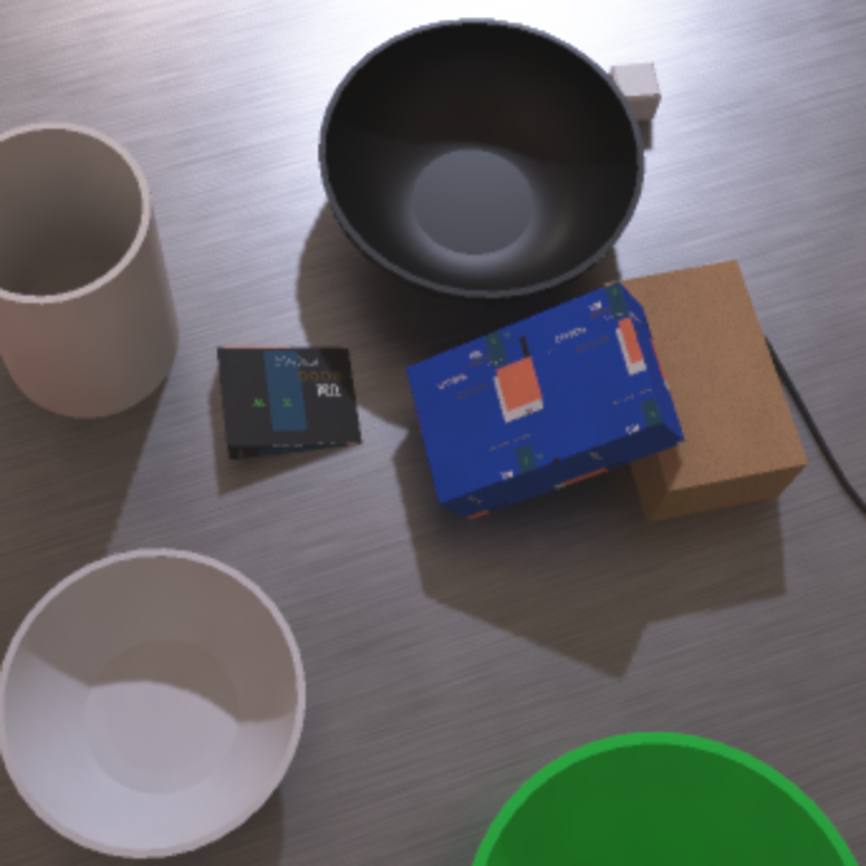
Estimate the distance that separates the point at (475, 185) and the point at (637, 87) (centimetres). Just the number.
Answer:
9.0
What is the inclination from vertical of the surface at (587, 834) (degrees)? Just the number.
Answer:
34
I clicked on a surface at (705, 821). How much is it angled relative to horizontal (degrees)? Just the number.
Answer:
57
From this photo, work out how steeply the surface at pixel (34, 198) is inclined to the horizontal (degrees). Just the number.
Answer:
90
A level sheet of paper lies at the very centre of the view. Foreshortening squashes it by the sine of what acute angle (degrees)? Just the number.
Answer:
68
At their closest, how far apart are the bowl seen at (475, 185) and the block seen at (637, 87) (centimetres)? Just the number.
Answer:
1.8
